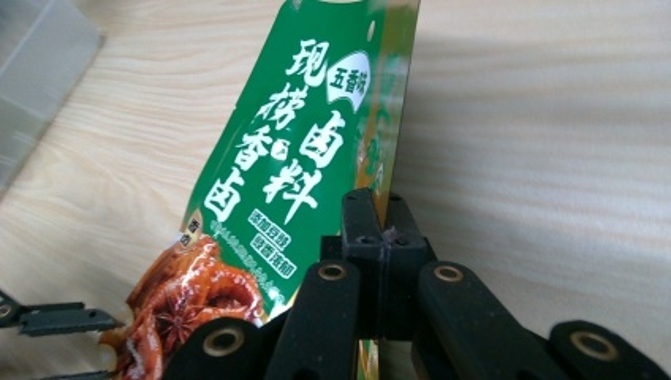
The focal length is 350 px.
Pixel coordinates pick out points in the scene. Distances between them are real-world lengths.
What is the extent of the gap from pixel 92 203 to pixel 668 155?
327 millimetres

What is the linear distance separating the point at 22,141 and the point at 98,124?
92 mm

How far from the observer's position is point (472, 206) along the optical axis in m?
0.14

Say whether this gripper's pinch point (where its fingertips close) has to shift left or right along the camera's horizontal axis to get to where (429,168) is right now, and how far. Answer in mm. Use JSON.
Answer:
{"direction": "right", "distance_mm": 32}

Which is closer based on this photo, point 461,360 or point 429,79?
point 461,360

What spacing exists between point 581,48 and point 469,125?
0.174ft

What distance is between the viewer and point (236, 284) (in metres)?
0.15

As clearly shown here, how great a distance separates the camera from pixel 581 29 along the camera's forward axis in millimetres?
143

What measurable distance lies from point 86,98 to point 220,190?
0.839ft

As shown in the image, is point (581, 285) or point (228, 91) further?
point (228, 91)

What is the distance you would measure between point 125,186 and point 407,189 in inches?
8.07

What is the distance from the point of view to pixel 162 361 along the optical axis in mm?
159

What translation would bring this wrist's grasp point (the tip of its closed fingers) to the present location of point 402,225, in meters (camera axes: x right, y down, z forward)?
(0.008, 0.002, -0.026)

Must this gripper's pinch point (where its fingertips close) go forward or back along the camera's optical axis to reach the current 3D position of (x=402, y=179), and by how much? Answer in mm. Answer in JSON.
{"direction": "forward", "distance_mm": 42}

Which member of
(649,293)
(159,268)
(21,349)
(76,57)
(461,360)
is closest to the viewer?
(461,360)

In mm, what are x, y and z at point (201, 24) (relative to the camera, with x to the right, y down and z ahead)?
(-111, -138, 284)

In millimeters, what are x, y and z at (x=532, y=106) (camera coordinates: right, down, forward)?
(81, -34, 140)

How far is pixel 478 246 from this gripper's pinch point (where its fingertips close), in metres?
0.05

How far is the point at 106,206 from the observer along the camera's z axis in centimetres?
24.7

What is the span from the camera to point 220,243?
164 mm

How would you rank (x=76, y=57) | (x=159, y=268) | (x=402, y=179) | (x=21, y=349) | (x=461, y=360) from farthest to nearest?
(x=76, y=57) > (x=21, y=349) > (x=159, y=268) > (x=402, y=179) > (x=461, y=360)

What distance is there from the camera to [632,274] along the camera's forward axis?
0.353 ft

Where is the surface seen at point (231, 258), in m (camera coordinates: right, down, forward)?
(-0.048, 0.032, 0.158)

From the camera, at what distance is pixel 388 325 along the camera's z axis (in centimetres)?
8.0

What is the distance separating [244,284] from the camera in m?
0.15

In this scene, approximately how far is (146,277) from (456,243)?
17.0 centimetres

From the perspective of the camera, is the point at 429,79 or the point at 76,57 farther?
the point at 76,57
